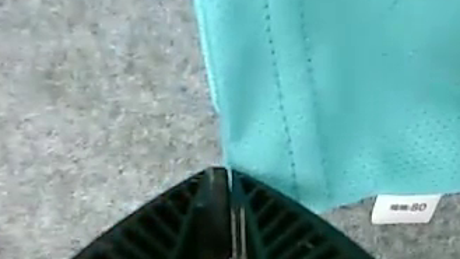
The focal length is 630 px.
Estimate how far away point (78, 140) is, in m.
0.15
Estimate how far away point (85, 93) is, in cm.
14.4
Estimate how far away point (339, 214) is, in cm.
15.8
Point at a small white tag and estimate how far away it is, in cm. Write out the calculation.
Location: (392, 209)
Endpoints: (372, 209), (435, 209)
Span in pixels = 435 - 372 = 63 px
Physical span ≈ 1.6 cm
Depth = focal length * physical span / span in pixels = 630 * 1.6 / 63 = 16.0 cm
